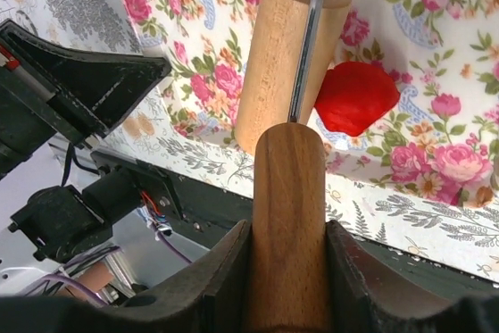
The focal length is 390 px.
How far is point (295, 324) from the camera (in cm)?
10.3
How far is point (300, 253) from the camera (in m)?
0.12
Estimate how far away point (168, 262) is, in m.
0.69
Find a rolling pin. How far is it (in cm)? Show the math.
Pixel: (274, 62)
Endpoints: (249, 55), (326, 70)
Apparent size = √((326 - 249)² + (70 - 55)²) = 78 px
True size ≈ 3.7 cm
Depth = focal length × true size / apparent size = 390 × 3.7 / 78 = 18.5 cm
